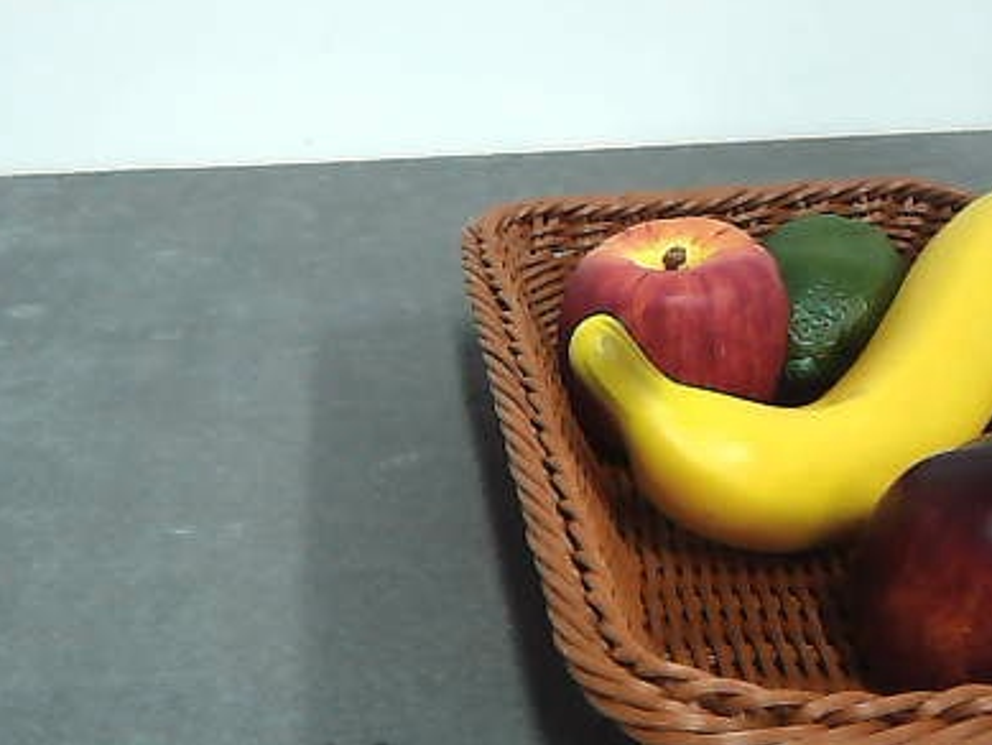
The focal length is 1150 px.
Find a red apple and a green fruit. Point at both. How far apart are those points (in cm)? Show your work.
Red apple: pixel (687, 284), depth ≈ 33.5 cm
Green fruit: pixel (840, 261), depth ≈ 38.0 cm
Offset in the image plane ≈ 6.4 cm
Depth offset = 38.0 − 33.5 = 4.5 cm
Straight-line distance = √(offset in the image plane² + depth offset²) = √(6.4² + 4.5²) = 7.8 cm
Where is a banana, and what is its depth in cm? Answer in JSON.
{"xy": [773, 478], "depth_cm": 29.6}
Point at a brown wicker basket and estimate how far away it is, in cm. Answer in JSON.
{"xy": [705, 644], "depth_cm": 30.0}
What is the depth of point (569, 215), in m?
0.428
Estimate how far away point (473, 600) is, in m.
0.333
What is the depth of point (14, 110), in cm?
67.0
